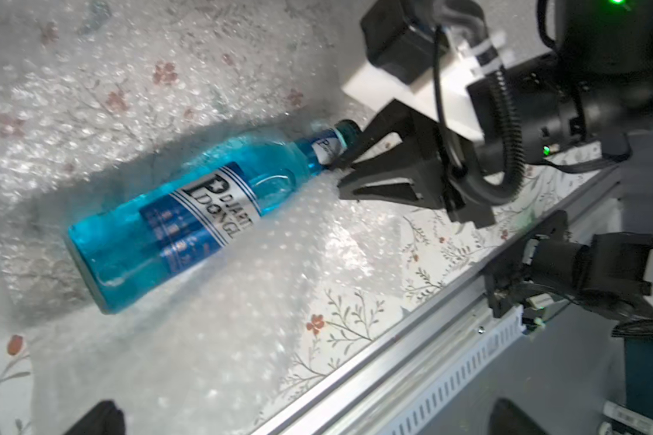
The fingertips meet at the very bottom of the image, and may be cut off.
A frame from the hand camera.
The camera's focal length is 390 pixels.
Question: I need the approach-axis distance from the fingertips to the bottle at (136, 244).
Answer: approximately 11 cm

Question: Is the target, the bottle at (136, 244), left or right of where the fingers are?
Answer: left

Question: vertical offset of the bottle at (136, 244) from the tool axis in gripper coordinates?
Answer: down 3 cm

